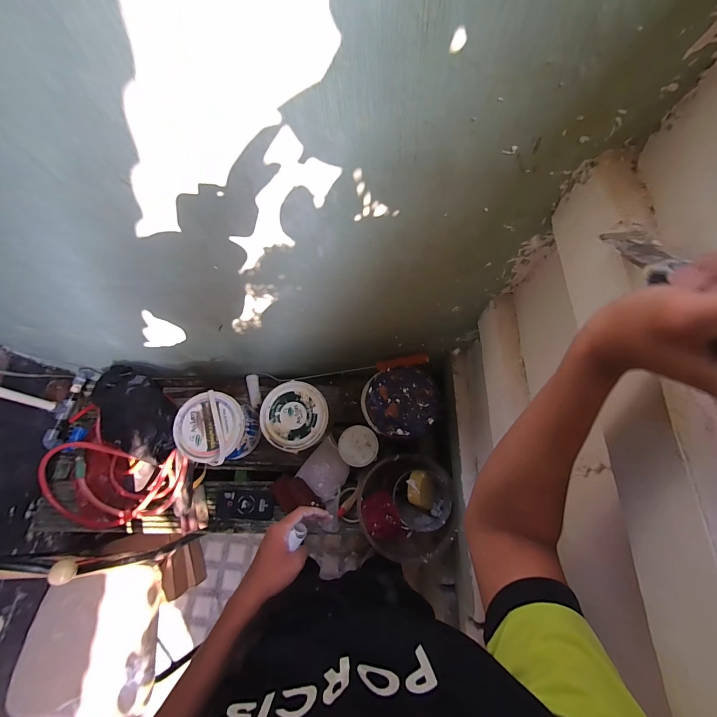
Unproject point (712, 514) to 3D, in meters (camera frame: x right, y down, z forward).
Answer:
(0.247, 0.109, 0.234)

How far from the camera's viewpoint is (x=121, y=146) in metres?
0.346

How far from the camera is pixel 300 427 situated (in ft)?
2.884

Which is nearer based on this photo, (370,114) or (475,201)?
(370,114)

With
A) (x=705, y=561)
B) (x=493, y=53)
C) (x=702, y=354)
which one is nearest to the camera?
(x=702, y=354)

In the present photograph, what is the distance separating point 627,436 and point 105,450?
48.36 inches

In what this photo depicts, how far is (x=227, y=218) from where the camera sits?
44.6cm

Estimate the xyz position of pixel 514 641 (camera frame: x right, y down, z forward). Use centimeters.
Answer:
(12.6, 22.8, 26.9)

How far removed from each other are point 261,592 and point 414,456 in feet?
1.673

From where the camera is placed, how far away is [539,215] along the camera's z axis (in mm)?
432

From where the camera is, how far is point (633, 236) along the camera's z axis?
11.51 inches

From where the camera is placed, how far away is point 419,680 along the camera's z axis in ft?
1.042

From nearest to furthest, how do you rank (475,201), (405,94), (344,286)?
(405,94)
(475,201)
(344,286)

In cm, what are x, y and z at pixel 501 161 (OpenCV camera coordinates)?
(15.4, -21.2, 36.0)

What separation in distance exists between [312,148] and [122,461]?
106.7cm

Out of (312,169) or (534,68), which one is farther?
(312,169)

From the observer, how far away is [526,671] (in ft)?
0.829

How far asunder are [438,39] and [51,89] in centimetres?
33.3

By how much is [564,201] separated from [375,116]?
9.59 inches

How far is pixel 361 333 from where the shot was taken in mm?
840

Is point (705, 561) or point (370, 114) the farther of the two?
point (370, 114)

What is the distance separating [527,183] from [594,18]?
15.3 centimetres

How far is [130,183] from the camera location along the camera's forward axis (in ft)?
1.285
